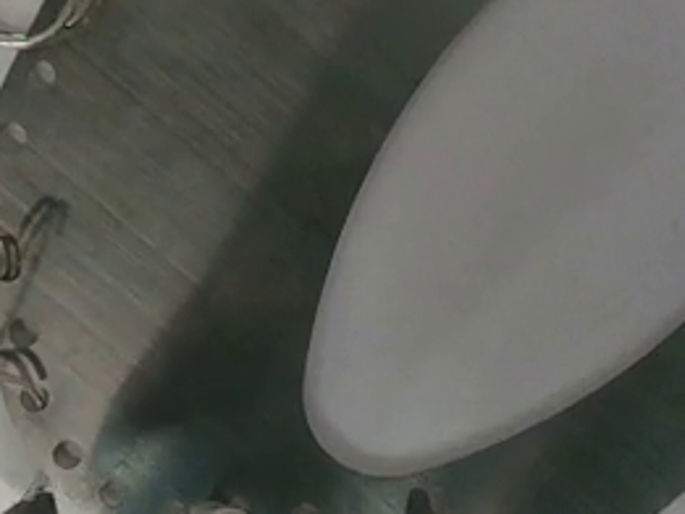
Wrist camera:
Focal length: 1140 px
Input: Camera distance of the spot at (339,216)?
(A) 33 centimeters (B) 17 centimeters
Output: B
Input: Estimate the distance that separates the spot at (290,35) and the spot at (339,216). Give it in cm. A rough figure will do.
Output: 3 centimeters.
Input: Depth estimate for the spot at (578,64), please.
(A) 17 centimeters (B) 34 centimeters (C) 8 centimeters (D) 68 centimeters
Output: A
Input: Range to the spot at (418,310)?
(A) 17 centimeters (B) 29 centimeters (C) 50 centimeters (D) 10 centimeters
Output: A
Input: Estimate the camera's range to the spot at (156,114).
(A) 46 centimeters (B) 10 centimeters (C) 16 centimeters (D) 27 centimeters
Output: C
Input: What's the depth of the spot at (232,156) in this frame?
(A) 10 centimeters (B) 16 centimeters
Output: B
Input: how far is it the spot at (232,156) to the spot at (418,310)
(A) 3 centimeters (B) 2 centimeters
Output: A
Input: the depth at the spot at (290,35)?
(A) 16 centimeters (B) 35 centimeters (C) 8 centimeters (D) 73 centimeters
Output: A
